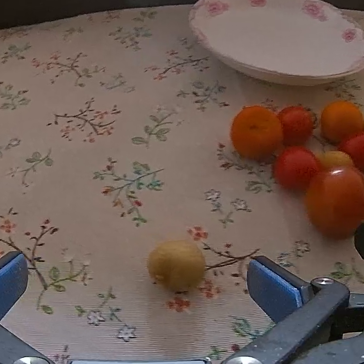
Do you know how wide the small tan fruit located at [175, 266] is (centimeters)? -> 3.1 centimeters.
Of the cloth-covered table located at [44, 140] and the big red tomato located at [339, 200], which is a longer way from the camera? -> The cloth-covered table.
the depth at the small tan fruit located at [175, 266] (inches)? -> 7.1 inches.
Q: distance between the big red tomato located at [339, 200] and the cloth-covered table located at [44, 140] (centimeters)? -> 21.4 centimeters.
